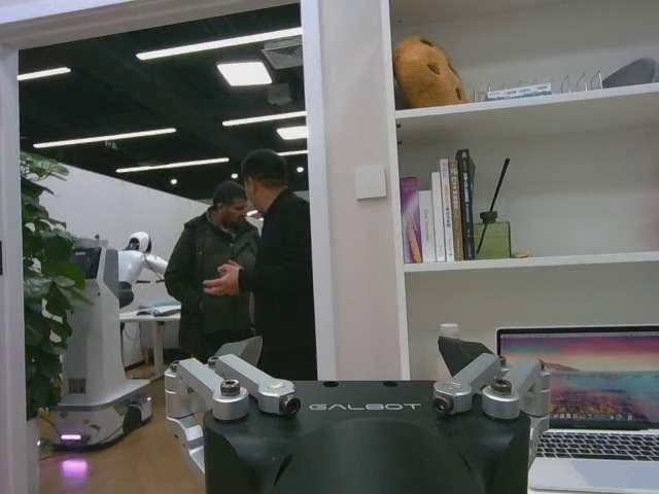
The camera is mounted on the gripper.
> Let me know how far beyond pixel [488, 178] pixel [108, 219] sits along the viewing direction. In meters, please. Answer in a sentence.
Depth-wise, pixel [108, 219] exceeds pixel [488, 178] by 3.18 m.
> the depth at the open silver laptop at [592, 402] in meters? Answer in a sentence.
The open silver laptop at [592, 402] lies at roughly 0.76 m from the camera.
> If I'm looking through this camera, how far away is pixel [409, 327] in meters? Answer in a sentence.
The range from the camera to pixel [409, 327] is 1.13 m.
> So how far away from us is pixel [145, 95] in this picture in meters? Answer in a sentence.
The photo places pixel [145, 95] at a depth of 5.35 m.
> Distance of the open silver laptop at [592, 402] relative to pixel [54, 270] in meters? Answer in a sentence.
The open silver laptop at [592, 402] lies at a distance from pixel [54, 270] of about 2.32 m.
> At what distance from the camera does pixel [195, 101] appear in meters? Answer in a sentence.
From where the picture was taken, pixel [195, 101] is about 5.98 m away.
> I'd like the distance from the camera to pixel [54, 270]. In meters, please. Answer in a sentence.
Looking through the camera, pixel [54, 270] is about 2.06 m away.
